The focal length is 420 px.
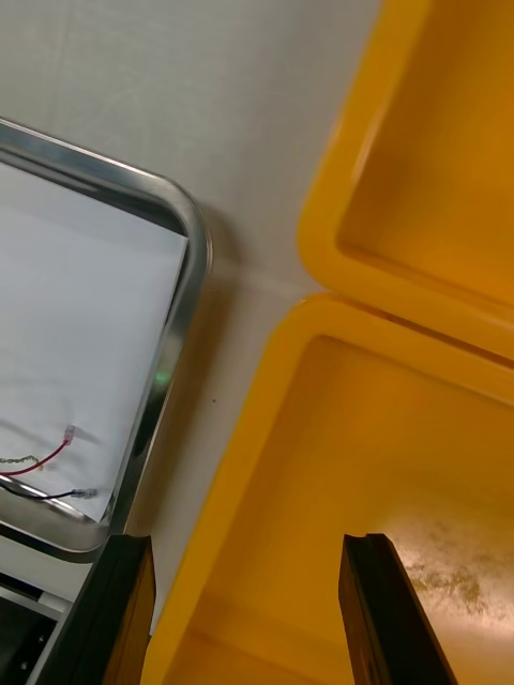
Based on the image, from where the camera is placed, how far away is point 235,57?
21.9 cm

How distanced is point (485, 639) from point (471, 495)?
115 millimetres

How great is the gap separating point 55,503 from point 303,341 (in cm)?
23.9

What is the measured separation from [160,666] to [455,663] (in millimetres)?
208

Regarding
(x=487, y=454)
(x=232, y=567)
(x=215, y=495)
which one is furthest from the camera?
(x=232, y=567)

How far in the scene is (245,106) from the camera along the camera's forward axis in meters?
0.224

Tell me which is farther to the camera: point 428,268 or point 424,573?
point 424,573

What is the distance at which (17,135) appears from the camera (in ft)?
0.716

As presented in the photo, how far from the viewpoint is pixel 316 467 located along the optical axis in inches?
10.71

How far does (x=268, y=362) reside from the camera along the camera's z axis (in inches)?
7.45

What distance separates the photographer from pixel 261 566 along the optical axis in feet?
0.980

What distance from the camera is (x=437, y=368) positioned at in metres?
0.181

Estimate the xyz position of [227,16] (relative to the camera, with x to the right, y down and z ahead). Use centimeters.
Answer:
(-1.0, -16.7, 21.4)

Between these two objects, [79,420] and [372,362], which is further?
[79,420]

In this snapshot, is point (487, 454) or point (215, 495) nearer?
point (215, 495)

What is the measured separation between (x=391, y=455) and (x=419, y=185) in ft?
0.521

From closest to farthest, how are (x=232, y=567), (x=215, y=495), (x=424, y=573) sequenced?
1. (x=215, y=495)
2. (x=424, y=573)
3. (x=232, y=567)

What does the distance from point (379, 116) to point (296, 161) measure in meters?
0.073

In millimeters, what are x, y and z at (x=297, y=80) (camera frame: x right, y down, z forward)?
(26, -136, 218)

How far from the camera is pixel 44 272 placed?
262 millimetres

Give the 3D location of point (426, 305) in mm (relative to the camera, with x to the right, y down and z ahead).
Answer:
(75, -15, 176)

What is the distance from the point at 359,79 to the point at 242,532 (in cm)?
27.2

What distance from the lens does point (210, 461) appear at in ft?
0.934
